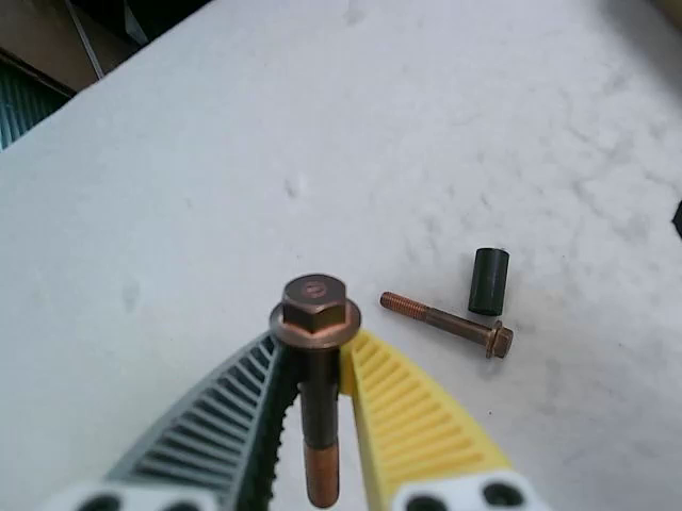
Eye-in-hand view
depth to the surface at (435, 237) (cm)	28.6
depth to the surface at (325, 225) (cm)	31.4
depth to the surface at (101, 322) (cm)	35.3
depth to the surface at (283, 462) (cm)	27.6
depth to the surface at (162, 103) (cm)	39.7
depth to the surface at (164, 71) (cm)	40.7
